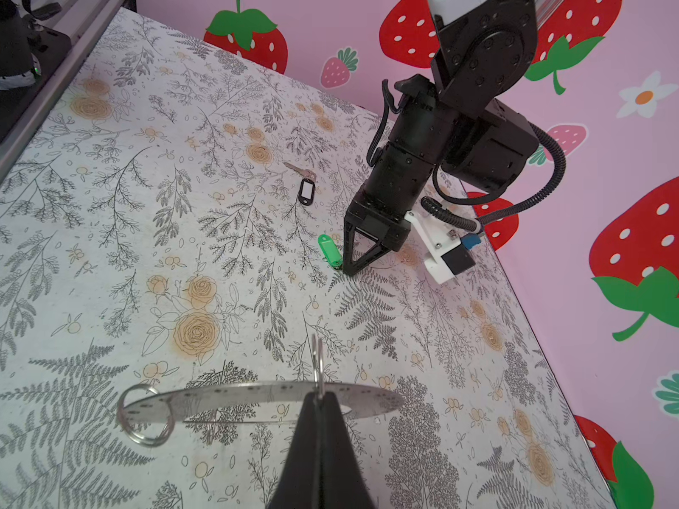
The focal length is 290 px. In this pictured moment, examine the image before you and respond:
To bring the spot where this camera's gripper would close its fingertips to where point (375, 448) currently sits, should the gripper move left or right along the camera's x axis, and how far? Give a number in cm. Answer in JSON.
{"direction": "right", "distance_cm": 4.1}

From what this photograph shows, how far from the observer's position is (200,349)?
0.25 m

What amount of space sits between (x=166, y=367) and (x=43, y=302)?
0.348ft

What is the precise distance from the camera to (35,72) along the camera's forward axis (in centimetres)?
29.0

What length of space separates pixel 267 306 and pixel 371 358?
0.13m

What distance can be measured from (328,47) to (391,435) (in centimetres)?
66.0

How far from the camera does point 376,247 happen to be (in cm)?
32.9

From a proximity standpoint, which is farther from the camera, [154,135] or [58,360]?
[154,135]

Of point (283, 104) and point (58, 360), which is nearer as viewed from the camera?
point (58, 360)

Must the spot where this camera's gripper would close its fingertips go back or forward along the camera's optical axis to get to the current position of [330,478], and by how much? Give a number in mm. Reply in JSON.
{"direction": "back", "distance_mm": 32}

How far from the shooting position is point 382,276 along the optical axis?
0.41m

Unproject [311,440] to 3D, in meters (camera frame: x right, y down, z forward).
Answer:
(-0.007, 0.044, 0.073)

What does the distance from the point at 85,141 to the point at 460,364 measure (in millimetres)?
516

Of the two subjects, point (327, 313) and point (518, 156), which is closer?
point (518, 156)

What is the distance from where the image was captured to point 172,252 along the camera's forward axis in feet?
0.92

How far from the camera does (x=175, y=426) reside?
0.22 metres

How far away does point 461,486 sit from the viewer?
1.010 feet

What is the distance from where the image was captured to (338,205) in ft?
1.44

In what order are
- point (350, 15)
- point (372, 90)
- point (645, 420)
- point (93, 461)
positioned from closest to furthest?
point (93, 461), point (645, 420), point (350, 15), point (372, 90)

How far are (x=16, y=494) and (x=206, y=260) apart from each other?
19.3 cm

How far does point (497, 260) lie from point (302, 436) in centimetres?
59.8

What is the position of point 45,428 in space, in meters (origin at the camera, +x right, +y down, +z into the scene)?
(-0.199, 0.110, 0.182)

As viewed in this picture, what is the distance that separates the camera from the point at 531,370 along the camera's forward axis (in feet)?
1.49

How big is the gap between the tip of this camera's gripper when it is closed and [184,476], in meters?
0.18

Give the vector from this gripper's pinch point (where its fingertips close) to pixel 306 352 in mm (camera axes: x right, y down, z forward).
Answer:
(-28, 46, 202)

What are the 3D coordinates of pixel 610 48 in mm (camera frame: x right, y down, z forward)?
(450, -323, 501)

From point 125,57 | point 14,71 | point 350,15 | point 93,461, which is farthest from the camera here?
point 350,15
